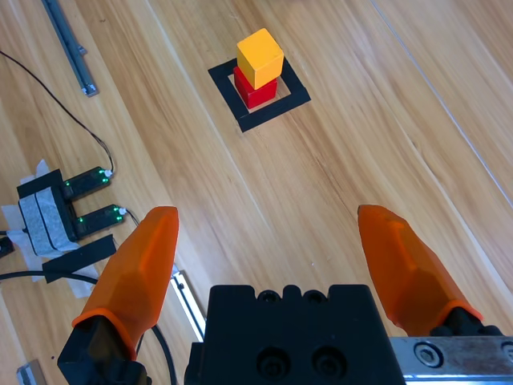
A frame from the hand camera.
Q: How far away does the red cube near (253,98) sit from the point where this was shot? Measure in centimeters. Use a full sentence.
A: The estimated depth of the red cube near (253,98) from the camera is 39 cm.
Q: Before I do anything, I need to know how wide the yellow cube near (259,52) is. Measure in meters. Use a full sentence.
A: The width across the yellow cube near (259,52) works out to 0.05 m.
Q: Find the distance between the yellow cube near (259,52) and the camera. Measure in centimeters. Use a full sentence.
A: The distance between the lens and the yellow cube near (259,52) is 34 cm.
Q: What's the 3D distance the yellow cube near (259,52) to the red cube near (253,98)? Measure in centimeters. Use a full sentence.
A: In the real scene, the yellow cube near (259,52) and the red cube near (253,98) are separated by 6 cm, point to point.
